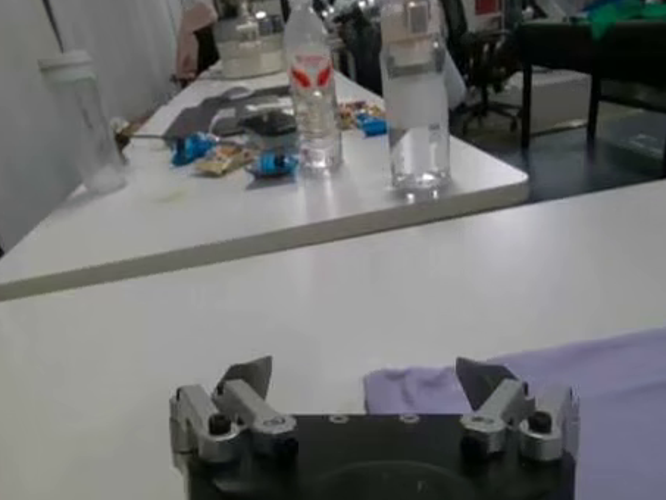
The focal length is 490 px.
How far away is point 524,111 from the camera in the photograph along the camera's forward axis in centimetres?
301.7

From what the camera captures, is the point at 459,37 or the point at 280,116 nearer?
the point at 280,116

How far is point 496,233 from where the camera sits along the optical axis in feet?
1.384

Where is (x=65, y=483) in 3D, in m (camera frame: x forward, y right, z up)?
(0.245, -0.137, -0.119)

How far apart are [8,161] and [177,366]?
1.945m

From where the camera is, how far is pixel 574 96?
398.3 centimetres

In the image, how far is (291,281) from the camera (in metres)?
0.398

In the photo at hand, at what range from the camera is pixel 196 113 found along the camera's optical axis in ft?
3.816

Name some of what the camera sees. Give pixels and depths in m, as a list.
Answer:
- bottles (413,84): 0.497 m

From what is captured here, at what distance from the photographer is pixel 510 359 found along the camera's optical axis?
0.282 meters

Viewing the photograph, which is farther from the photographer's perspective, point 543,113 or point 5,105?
point 543,113

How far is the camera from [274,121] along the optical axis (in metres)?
0.874

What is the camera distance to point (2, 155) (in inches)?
71.07

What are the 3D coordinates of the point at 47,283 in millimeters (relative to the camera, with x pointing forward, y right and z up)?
(479, -283, -33)

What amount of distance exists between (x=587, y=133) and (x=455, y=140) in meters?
2.973

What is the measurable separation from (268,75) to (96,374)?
1760mm

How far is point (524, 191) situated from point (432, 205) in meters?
0.104
